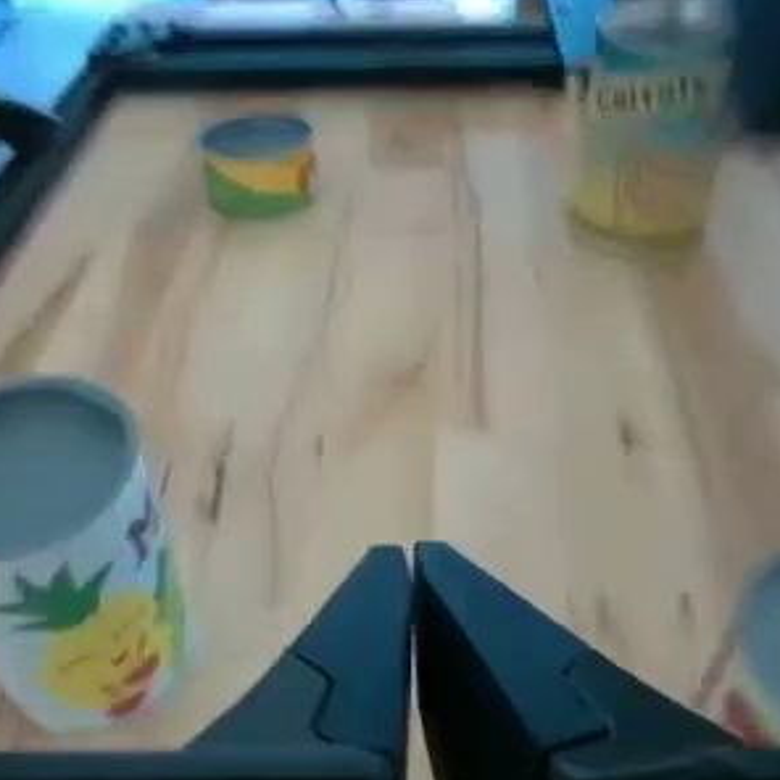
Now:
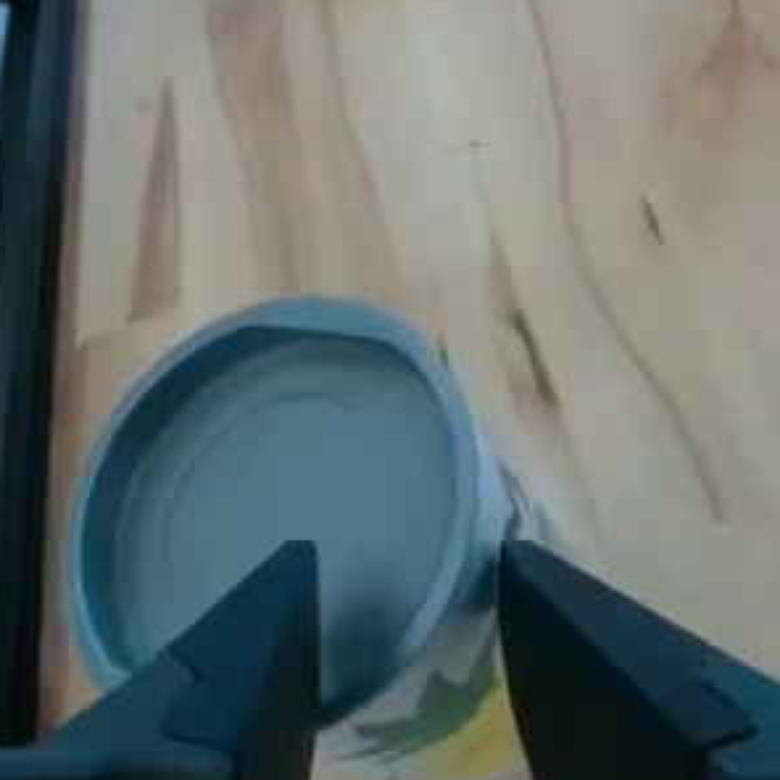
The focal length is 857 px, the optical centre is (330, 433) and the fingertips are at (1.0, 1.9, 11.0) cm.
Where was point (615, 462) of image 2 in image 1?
[230, 565]
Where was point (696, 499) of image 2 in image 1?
[263, 597]
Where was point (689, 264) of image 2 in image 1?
[327, 479]
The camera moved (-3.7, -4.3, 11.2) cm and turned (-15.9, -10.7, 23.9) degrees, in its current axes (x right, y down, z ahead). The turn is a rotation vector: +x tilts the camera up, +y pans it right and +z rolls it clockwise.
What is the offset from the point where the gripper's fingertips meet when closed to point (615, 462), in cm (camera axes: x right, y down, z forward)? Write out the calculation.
Same point in image 1: (230, 565)
Lens distortion: small
With the camera's turn undone = (230, 565) rotated by (15.9, 10.7, -23.9) degrees = (400, 328)
Parallax in x = 400 - 615 = -215 px
Pixels from centre = 400 - 330 = 70 px
Depth = (focal length × move right - pixels from centre × move ahead) / parallax = (857 × (-3.7) - 70 × 11.2) / (-215) = (-3170.9 - 784) / (-215) = -3954.9 / (-215) = 18.4 cm
Right of the camera = (x - centre x) × depth / focal length = (615 - 330) × 18.4 / 857 = 6.1 cm
Down from the camera = (y - centre y) × depth / focal length = (462 - 433) × 18.4 / 857 = 0.6 cm
Offset = (right, down, depth) - fingertips = (6.1, 0.6, 18.4) - (1.0, 1.9, 11.0) = (5.1, -1.3, 7.4) cm
Would closing now pinch that exact spot? no
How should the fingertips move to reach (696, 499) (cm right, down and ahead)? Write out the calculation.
Same point in image 1: (263, 597)
Lens distortion: small
With the camera's turn undone = (263, 597) rotated by (15.9, 10.7, -23.9) degrees = (442, 343)
Parallax in x = 442 - 696 = -254 px
Pixels from centre = 442 - 330 = 112 px
Depth = (focal length × move right - pixels from centre × move ahead) / parallax = (857 × (-3.7) - 112 × 11.2) / (-254) = (-3170.9 - 1254.4) / (-254) = -4425.3 / (-254) = 17.4 cm
Right of the camera = (x - centre x) × depth / focal length = (696 - 330) × 17.4 / 857 = 7.4 cm
Down from the camera = (y - centre y) × depth / focal length = (499 - 433) × 17.4 / 857 = 1.3 cm
Offset = (right, down, depth) - fingertips = (7.4, 1.3, 17.4) - (1.0, 1.9, 11.0) = (6.4, -0.6, 6.4) cm
Would closing now pinch that exact spot? no
